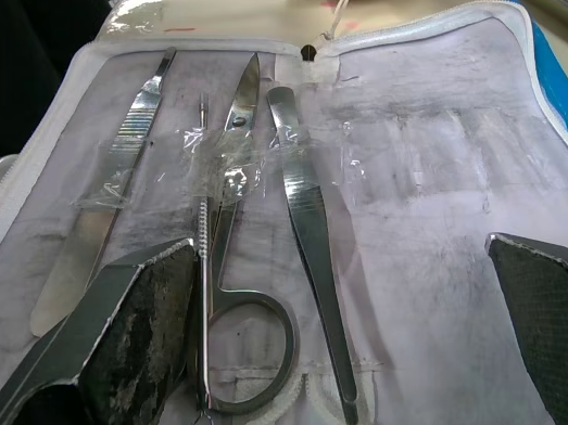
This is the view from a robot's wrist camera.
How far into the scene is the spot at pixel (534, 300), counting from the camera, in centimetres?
About 7.9 centimetres.
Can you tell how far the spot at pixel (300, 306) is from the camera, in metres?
About 0.092 metres.
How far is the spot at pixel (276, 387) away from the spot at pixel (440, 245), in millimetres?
About 48 millimetres.
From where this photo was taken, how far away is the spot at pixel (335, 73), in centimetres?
About 15.4 centimetres.
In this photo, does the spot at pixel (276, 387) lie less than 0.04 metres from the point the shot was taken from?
No.
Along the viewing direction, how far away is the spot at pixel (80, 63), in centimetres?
About 17.3 centimetres.
